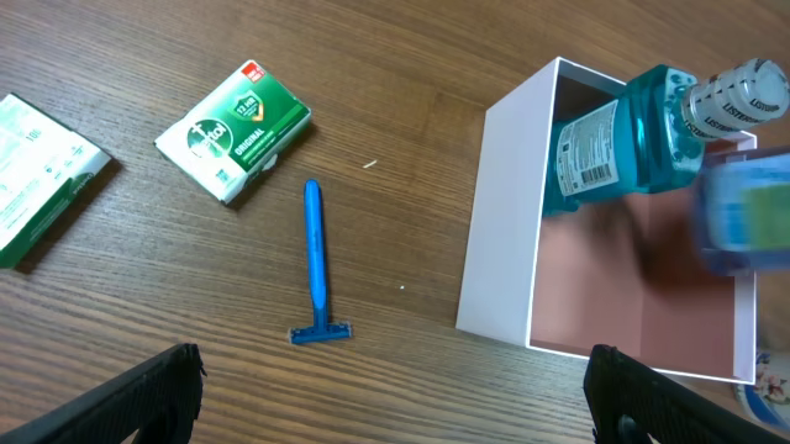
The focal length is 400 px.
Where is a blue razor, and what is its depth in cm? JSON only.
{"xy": [316, 267], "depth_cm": 27.6}
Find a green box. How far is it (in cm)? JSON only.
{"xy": [235, 130], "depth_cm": 26.0}
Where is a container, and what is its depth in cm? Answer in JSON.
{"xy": [501, 234], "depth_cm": 27.9}
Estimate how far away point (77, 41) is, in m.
0.265
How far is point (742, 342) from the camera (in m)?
0.288
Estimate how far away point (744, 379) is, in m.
0.279
